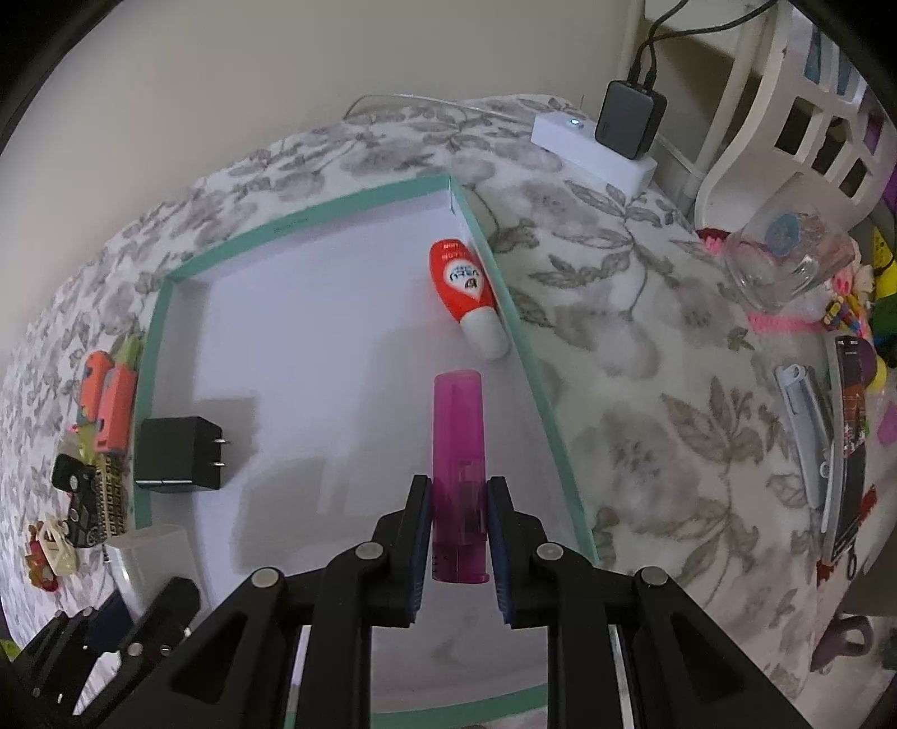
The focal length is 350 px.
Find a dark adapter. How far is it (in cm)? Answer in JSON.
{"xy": [630, 135], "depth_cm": 18.8}
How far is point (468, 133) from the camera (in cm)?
26.7
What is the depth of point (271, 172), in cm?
26.3
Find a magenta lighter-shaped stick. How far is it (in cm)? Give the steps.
Position in the image: (459, 449)
Endpoints: (433, 476), (485, 476)
Span in pixels = 485 - 433 = 52 px
Actual span ≈ 1.8 cm
Distance from the camera = focal length * actual span / span in pixels = 350 * 1.8 / 52 = 12.1 cm
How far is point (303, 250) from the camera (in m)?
0.210
